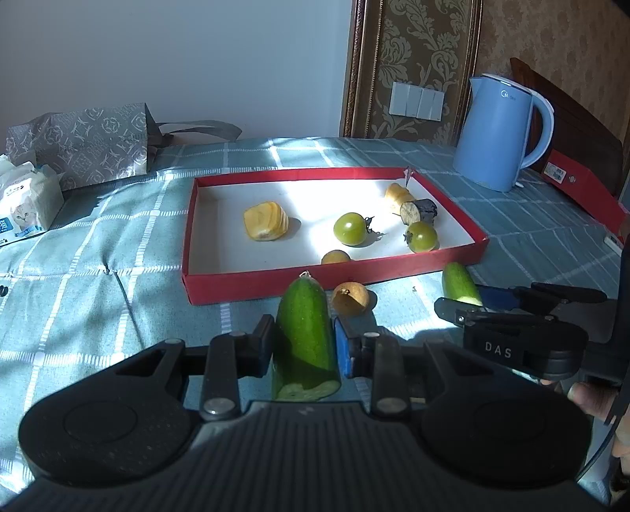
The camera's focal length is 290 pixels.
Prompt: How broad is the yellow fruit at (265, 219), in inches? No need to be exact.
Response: 2 in.

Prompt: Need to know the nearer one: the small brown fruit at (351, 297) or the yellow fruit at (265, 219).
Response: The small brown fruit.

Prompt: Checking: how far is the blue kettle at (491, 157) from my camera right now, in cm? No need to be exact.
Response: 48 cm.

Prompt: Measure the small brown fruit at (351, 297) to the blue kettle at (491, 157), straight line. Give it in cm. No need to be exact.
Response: 47 cm.

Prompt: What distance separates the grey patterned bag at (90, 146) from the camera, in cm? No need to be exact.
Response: 35 cm.

